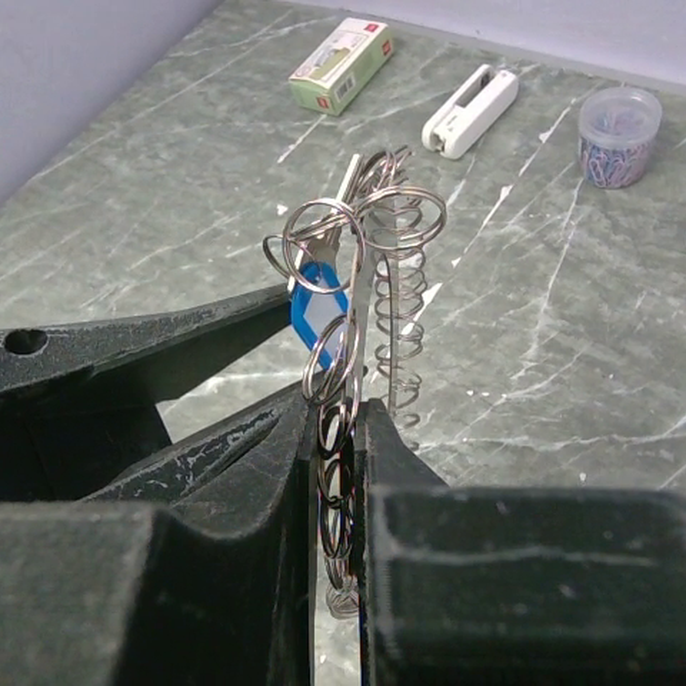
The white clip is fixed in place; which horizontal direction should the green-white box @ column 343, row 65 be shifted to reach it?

Right

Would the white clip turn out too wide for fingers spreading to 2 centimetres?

Yes

